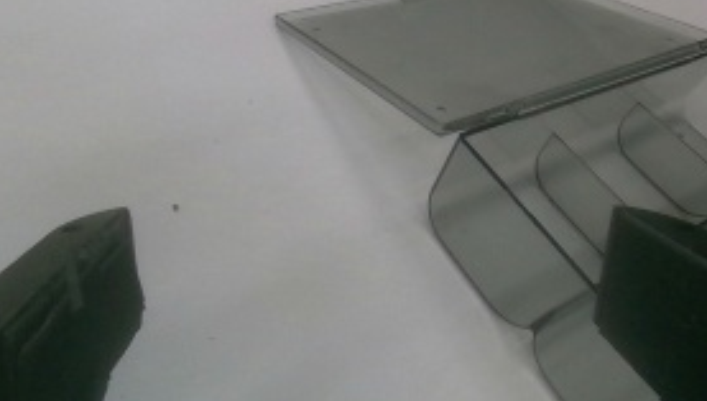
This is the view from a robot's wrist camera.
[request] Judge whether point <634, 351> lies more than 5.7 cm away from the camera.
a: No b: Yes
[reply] b
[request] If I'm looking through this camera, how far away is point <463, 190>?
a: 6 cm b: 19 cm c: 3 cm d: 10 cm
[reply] b
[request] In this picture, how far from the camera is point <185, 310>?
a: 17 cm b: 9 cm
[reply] a
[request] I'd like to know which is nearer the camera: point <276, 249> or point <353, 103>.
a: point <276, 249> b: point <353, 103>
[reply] a
